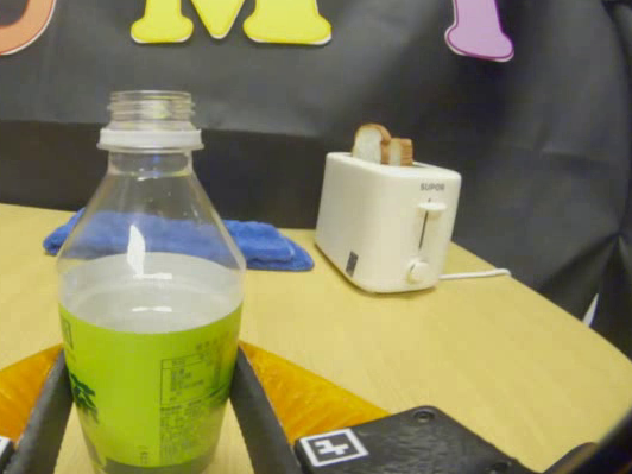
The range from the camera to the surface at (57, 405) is 8.9 cm.
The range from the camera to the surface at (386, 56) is 58.3 cm.
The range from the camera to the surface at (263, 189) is 65.3 cm.
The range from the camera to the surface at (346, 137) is 62.5 cm.
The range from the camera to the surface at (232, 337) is 11.5 cm.
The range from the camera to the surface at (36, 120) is 55.5 cm.
